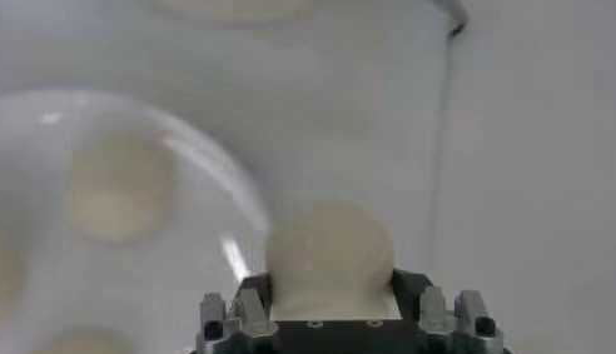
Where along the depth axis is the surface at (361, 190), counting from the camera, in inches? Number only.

17.6

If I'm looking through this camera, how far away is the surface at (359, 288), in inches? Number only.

8.7

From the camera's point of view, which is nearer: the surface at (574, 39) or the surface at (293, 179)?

surface at (293, 179)

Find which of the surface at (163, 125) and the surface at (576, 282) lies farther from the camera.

surface at (576, 282)

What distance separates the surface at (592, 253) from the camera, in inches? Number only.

22.8

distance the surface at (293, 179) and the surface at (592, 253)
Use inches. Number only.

18.3

